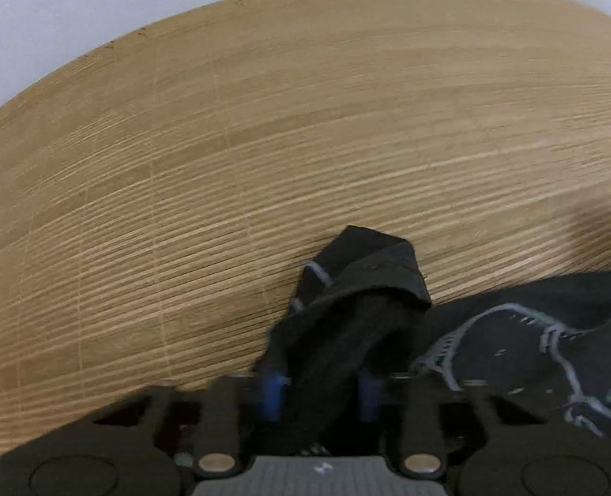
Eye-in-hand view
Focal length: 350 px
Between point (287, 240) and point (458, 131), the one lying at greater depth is point (458, 131).
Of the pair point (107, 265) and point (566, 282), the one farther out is point (107, 265).
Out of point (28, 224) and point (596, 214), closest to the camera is point (596, 214).
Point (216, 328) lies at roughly 15.7cm from the camera.
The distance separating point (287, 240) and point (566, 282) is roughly 15.4cm.
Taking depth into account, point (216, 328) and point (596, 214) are 24.1cm apart.
